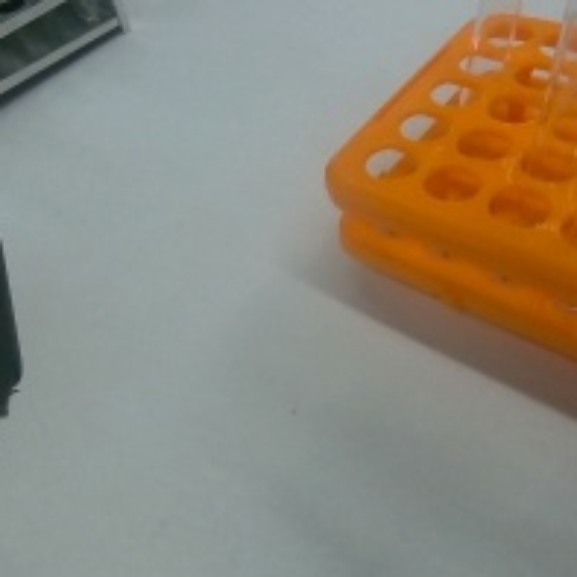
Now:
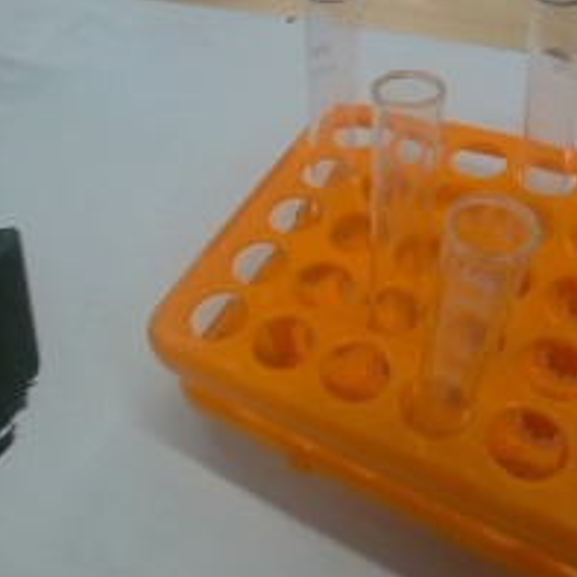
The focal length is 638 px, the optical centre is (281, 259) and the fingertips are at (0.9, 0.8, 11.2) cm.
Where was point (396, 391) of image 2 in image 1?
[557, 221]
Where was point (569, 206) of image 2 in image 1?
out of view
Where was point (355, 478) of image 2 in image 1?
[505, 310]
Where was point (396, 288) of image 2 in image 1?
[556, 150]
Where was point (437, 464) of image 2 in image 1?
out of view
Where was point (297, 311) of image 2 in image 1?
[463, 163]
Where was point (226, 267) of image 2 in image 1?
[395, 130]
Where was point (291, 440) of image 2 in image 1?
[445, 277]
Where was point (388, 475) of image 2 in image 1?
[543, 294]
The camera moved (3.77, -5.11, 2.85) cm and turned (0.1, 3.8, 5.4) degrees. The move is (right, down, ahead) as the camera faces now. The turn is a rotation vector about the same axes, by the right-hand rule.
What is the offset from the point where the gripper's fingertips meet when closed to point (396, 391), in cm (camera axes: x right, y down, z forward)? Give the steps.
Same point in image 1: (557, 221)
Lens distortion: small
Corrected for the turn = (557, 221) rotated by (-0.1, -3.8, -5.4) degrees = (504, 200)
Shift in y = 200 - 391 = -191 px
Pixels from centre = 200 - 259 = -59 px
Depth = (focal length * move down - pixels from centre * move ahead) / shift = (638 * (-5.11) - (-59) * 2.85) / (-191) = (-3260.18 - (-168.15)) / (-191) = -3092.03 / (-191) = 16.2 cm
Right of the camera = (x - centre x) * depth / focal length = (396 - 281) * 16.2 / 638 = 2.9 cm
Down from the camera = (y - centre y) * depth / focal length = (391 - 259) * 16.2 / 638 = 3.4 cm
From the fingertips = (right, down, depth) - fingertips = (2.9, 3.4, 16.2) - (0.9, 0.8, 11.2) = (2.0, 2.6, 5.0) cm
Between the fingers? no
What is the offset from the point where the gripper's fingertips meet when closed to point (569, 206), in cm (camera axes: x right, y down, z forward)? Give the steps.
Same point in image 1: out of view, so can't triangulate
Depth: about 19.1 cm
Right of the camera = (x - centre x) * depth / focal length = (569 - 281) * 19.1 / 638 = 8.6 cm
Down from the camera = (y - centre y) * depth / focal length = (206 - 259) * 19.1 / 638 = -1.6 cm
From the fingertips = (right, down, depth) - fingertips = (8.6, -1.6, 19.1) - (0.9, 0.8, 11.2) = (7.7, -2.4, 7.9) cm
Between the fingers? no
